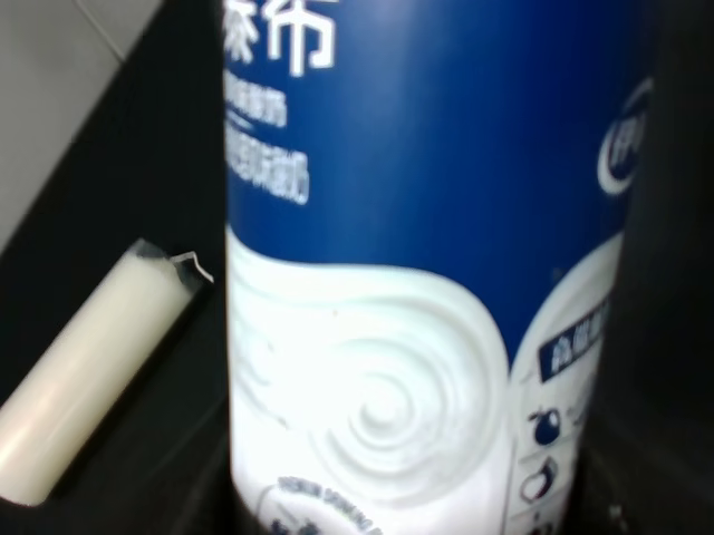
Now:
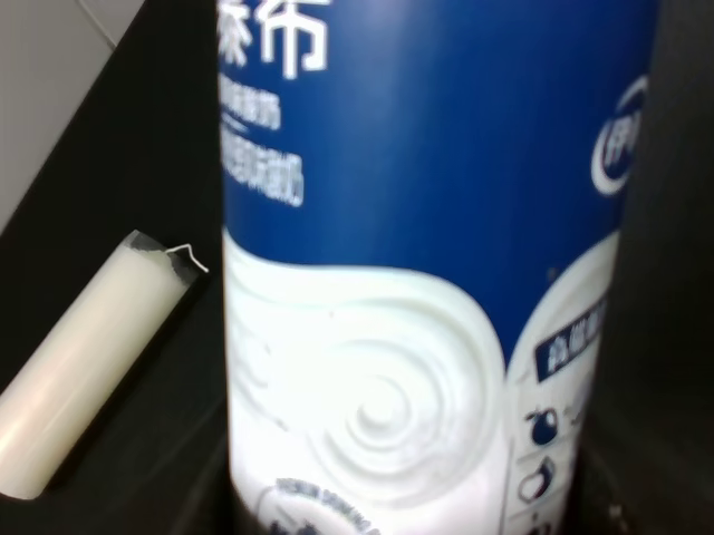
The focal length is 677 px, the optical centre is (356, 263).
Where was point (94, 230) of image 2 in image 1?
[100, 239]
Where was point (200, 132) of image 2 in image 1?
[205, 142]
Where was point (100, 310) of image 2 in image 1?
[105, 318]
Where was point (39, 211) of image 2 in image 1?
[46, 220]
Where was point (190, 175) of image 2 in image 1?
[195, 185]
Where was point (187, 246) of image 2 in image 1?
[193, 255]
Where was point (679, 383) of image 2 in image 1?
[684, 394]
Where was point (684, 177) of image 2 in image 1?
[687, 187]
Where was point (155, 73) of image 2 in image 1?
[162, 84]
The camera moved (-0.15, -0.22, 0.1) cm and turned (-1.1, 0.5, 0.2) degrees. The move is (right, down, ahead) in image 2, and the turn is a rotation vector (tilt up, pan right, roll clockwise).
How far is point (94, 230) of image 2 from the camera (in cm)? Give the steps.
Match in image 1: (100, 239)
Lens distortion: small
Corrected for the turn = (100, 239) rotated by (1.1, -0.5, -0.2) degrees = (93, 227)
Parallax in y = 227 - 230 = -3 px, too small to triangulate
Depth by eye ~ 45.8 cm
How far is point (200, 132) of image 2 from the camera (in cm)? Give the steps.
Match in image 1: (205, 142)
Lens distortion: small
Corrected for the turn = (205, 142) rotated by (1.1, -0.5, -0.2) degrees = (198, 129)
Parallax in y = 129 - 132 = -3 px, too small to triangulate
Depth by eye ~ 45.5 cm
